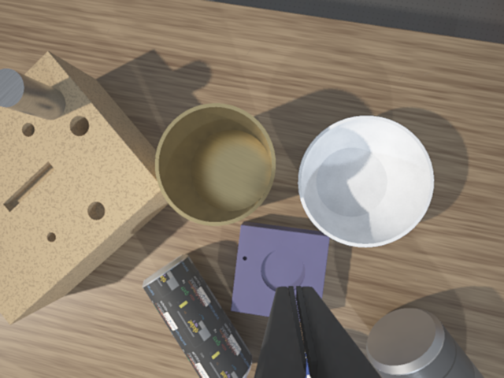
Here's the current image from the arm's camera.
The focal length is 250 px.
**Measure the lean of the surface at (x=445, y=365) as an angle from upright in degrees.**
69

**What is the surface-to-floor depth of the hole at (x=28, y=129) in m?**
0.010

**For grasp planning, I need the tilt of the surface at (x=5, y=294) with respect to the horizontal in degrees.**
0

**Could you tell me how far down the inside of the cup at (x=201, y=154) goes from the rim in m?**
0.079

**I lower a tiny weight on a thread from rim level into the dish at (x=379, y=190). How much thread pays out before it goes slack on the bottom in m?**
0.039

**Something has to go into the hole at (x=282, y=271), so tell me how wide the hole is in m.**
0.045

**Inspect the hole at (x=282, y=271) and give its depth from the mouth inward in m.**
0.003

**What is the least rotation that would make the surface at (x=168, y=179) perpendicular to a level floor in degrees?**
1

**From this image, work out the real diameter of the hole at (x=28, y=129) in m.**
0.013

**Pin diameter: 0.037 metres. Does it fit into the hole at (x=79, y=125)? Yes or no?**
no

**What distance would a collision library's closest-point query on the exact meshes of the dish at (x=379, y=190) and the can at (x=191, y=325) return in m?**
0.129

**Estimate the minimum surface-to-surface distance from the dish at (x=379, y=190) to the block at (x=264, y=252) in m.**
0.006

